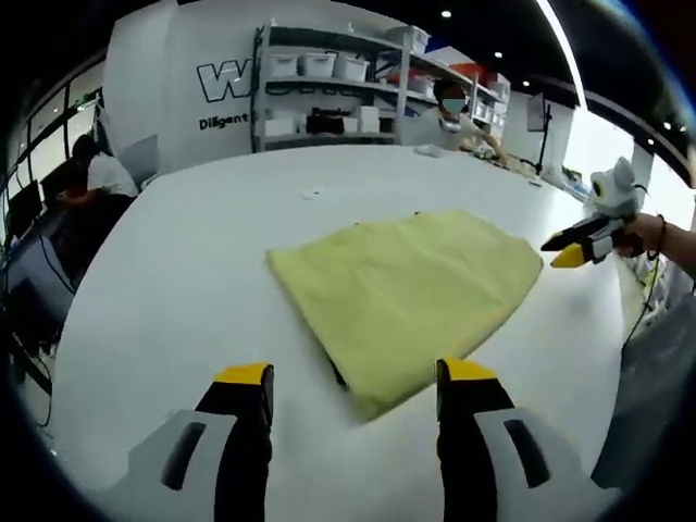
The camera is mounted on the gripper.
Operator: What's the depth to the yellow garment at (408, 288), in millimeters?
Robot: 223
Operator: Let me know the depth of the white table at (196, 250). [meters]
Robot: 0.256
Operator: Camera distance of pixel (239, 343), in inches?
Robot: 6.4
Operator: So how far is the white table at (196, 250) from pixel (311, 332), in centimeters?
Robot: 20.4
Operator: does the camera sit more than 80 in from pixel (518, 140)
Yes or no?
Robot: Yes.
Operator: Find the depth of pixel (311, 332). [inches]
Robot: 7.0
